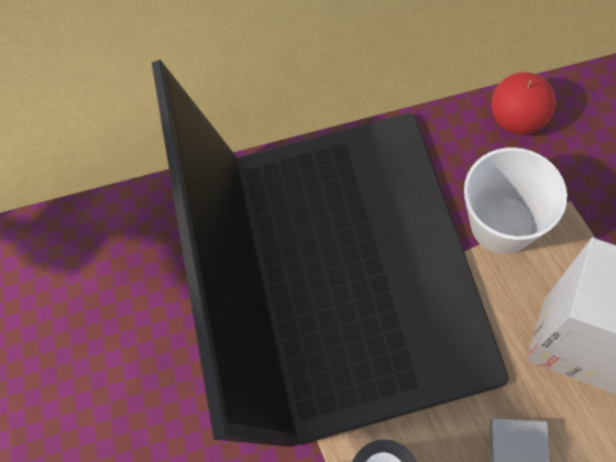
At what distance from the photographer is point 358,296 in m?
0.624

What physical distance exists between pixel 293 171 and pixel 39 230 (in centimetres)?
27.7

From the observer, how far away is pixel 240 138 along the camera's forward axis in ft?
5.300

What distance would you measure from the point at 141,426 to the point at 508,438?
0.333 metres

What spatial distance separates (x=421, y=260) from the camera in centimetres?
63.0

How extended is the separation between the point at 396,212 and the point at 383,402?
18.6 cm

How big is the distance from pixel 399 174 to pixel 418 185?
0.91 inches

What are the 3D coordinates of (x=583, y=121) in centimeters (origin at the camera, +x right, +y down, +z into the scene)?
(29.9, -11.9, 67.7)

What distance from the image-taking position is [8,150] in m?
1.686

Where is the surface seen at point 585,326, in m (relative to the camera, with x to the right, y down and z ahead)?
(0.195, 0.067, 0.443)

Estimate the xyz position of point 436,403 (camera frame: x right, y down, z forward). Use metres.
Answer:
(0.115, 0.154, 0.580)

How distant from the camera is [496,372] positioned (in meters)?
0.582

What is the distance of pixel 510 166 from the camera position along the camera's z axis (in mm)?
609

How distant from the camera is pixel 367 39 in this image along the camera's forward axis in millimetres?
1680

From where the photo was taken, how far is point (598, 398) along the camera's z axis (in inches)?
22.56

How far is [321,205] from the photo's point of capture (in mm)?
664
